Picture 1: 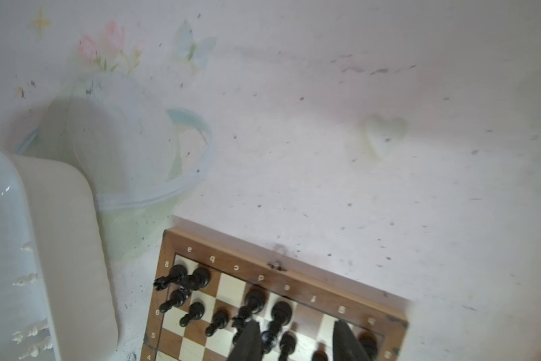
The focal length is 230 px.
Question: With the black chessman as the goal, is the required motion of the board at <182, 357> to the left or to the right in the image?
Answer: right

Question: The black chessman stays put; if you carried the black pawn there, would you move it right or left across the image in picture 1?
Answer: right

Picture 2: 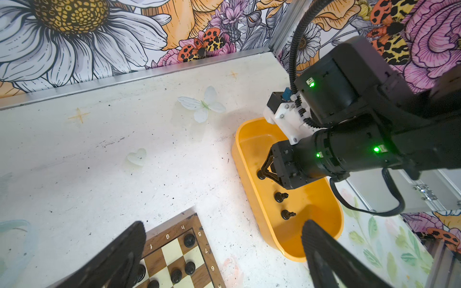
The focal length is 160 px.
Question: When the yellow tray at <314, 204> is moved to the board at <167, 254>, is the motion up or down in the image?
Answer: down

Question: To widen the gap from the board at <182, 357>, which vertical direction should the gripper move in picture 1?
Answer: up

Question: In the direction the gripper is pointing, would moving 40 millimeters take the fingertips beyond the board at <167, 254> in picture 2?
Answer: no

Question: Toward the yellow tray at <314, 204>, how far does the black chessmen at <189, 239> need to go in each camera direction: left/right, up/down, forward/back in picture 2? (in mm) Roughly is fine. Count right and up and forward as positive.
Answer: [255, 16, 95]

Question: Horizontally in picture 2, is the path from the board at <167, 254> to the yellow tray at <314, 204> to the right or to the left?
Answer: right

